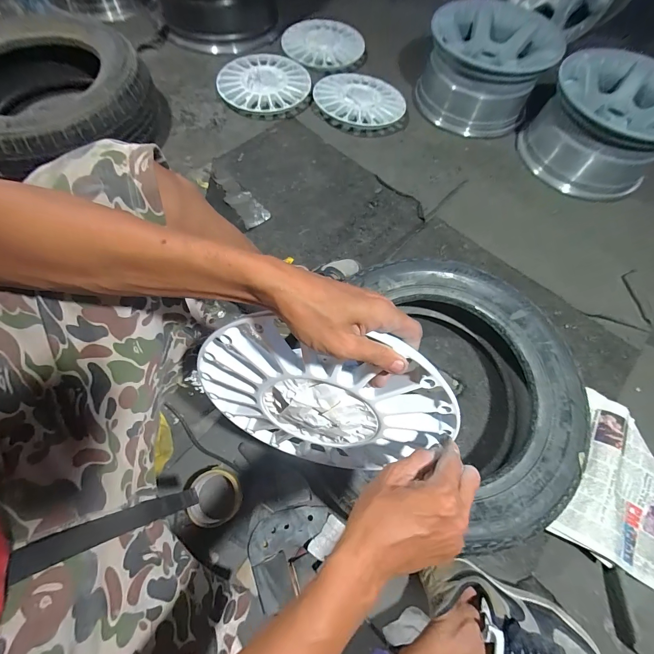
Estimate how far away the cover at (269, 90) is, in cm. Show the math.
Endpoints: (215, 86), (311, 86)
Physical size ≈ 32.8 cm
Size in pixels = 311 − 215 = 96 px
Focal length ≈ 320 px
Distance from the camera = focal length × physical size / size in pixels = 320 × 32.8 / 96 = 109.3 cm
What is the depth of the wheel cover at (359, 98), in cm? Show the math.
Endpoints: (313, 88), (405, 113)
Physical size ≈ 32.5 cm
Size in pixels = √((405 − 313)² + (113 − 88)²) = 95 px
Distance from the camera = focal length × physical size / size in pixels = 320 × 32.5 / 95 = 109.5 cm
